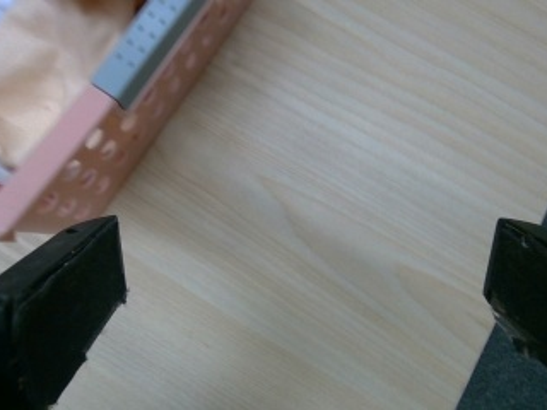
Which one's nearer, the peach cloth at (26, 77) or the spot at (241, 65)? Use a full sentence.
Of the peach cloth at (26, 77) and the spot at (241, 65), the camera is closer to the peach cloth at (26, 77).
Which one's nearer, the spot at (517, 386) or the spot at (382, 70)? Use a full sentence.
Of the spot at (517, 386) and the spot at (382, 70), the camera is closer to the spot at (382, 70).
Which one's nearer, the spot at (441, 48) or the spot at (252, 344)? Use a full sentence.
Of the spot at (441, 48) and the spot at (252, 344), the camera is closer to the spot at (252, 344).
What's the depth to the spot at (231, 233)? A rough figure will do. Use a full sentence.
The spot at (231, 233) appears at a camera distance of 19 cm.
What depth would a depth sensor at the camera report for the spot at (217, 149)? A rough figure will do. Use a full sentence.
Relative to the camera, the spot at (217, 149) sits at a depth of 20 cm.
